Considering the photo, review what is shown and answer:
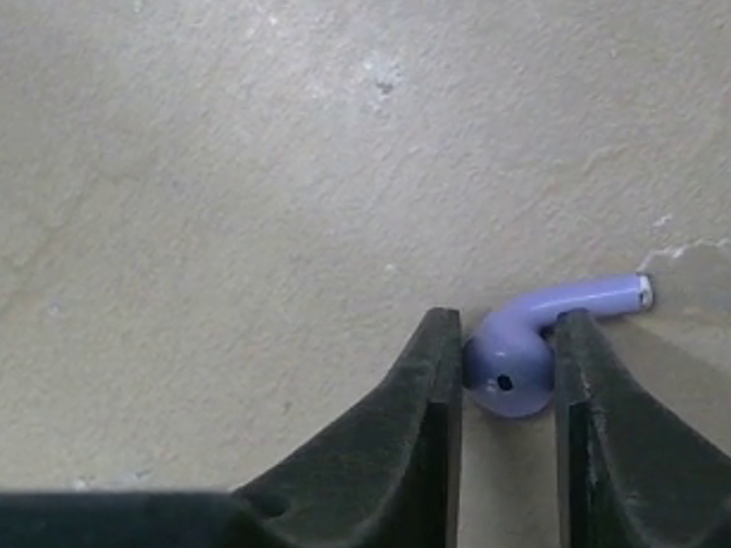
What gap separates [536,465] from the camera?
15.4 cm

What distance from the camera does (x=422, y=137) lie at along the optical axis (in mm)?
155

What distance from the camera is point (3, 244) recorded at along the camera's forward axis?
179 mm

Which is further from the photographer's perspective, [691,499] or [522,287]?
[522,287]

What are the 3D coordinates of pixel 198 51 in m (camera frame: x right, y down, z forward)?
(-0.028, -0.038, 0.166)

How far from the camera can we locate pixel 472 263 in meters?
0.155

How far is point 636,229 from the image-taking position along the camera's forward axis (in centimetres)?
14.6

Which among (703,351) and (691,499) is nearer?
(691,499)

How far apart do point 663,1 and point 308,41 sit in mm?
59

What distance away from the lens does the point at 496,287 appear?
0.504ft

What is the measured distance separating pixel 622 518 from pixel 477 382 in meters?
0.080

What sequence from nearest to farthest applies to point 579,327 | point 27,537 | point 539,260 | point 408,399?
1. point 27,537
2. point 408,399
3. point 579,327
4. point 539,260

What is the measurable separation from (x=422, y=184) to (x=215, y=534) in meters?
0.122

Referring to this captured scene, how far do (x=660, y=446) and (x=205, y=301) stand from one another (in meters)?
0.099

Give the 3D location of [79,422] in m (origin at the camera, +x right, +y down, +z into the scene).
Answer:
(-0.050, 0.026, 0.178)

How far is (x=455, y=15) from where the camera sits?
15.2cm

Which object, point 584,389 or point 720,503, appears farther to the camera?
point 584,389

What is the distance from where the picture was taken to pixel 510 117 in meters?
0.151

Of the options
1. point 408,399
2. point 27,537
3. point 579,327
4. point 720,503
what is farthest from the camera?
point 579,327

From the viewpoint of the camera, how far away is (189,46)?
16.6 cm

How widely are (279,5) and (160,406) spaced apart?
0.238 feet

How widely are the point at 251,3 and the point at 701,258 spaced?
3.42 inches

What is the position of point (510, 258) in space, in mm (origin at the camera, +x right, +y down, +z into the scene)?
(24, -3, 153)
